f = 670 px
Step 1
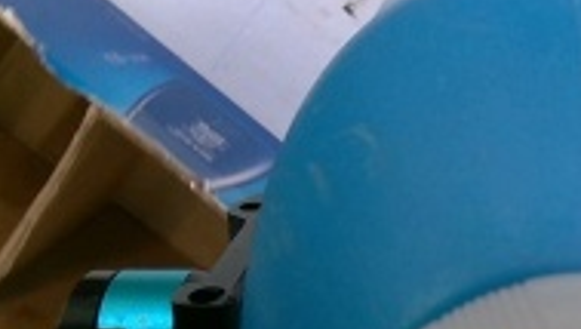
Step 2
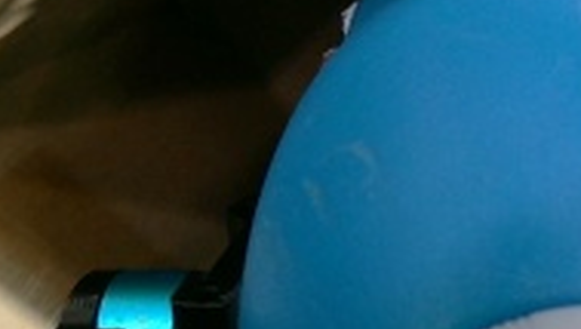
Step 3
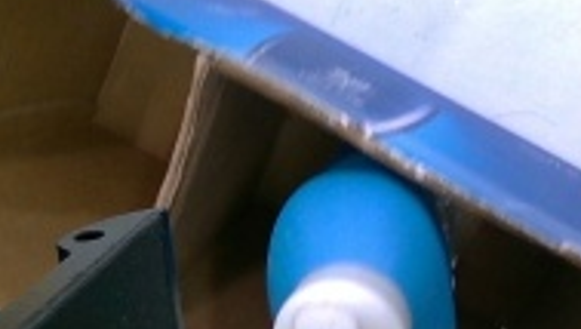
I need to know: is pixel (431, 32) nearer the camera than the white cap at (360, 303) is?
Nope
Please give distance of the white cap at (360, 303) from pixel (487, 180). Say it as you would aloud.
Seven centimetres
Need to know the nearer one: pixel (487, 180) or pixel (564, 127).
Pixel (487, 180)
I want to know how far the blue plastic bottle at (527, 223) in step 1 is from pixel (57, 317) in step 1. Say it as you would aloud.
Twenty-seven centimetres
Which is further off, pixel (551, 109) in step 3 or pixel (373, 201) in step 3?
Pixel (551, 109) in step 3
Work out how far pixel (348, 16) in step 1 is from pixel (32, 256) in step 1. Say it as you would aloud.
Twenty-one centimetres
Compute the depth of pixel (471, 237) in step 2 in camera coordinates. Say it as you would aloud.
Seven centimetres
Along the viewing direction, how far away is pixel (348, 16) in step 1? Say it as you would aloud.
Forty centimetres
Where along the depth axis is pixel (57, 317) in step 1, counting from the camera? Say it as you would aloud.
Thirty centimetres
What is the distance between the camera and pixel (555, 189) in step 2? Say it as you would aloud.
Seven centimetres
